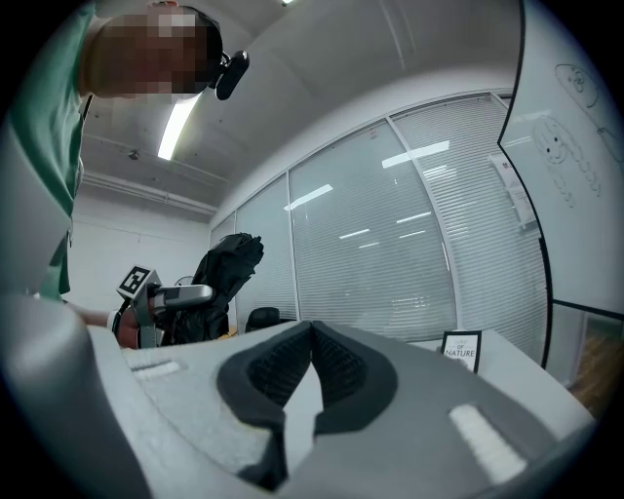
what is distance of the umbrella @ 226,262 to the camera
Approx. 240 mm
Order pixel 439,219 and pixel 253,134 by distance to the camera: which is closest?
Pixel 439,219
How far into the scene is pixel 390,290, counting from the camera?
Approx. 823 mm
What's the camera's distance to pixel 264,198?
Approx. 1709 mm
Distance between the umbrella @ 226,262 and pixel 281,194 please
Approx. 1448 mm
